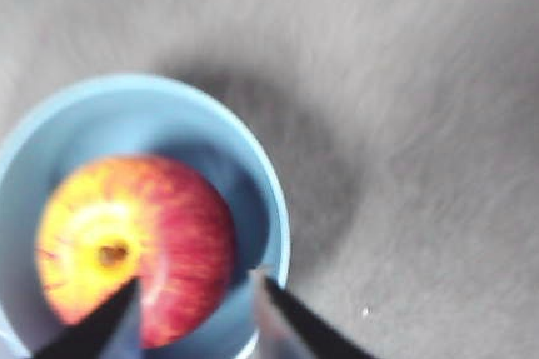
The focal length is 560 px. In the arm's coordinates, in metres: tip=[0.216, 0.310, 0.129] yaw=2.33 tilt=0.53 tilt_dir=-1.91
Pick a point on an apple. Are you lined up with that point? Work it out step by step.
Apple: at (141, 217)
Spot straight below the gripper: (260, 269)
Gap right in the picture ~ -0.034 m
Gap up in the picture ~ 0.019 m
Picture right, in the arm's axes = (cos(yaw), sin(yaw)) = (cos(2.33), sin(2.33)) = (-0.688, 0.725)
Picture up, in the arm's axes = (-sin(yaw), cos(yaw)) = (-0.725, -0.688)
Move = gap right * picture right + gap up * picture up = -0.034 * (-0.688, 0.725) + 0.019 * (-0.725, -0.688) = (0.010, -0.038) m
Target = tip + move = (0.216, 0.310) + (0.010, -0.038) = (0.226, 0.272) m
Length of the move = sqrt(0.010**2 + (-0.038)**2) = 0.039 m
Lined up (within 0.02 m)? 0.039 >= 0.02, so no
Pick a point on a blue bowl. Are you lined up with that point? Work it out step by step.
Blue bowl: at (109, 114)
Spot straight below the gripper: (260, 269)
Gap right in the picture ~ -0.060 m
Gap up in the picture ~ 0.061 m
Picture right, in the arm's axes = (cos(yaw), sin(yaw)) = (cos(2.33), sin(2.33)) = (-0.688, 0.725)
Picture up, in the arm's axes = (-sin(yaw), cos(yaw)) = (-0.725, -0.688)
Move = gap right * picture right + gap up * picture up = -0.060 * (-0.688, 0.725) + 0.061 * (-0.725, -0.688) = (-0.003, -0.085) m
Target = tip + move = (0.216, 0.310) + (-0.003, -0.085) = (0.213, 0.225) m
Length of the move = sqrt((-0.003)**2 + (-0.085)**2) = 0.085 m
Lined up (within 0.02 m)? 0.085 >= 0.02, so no
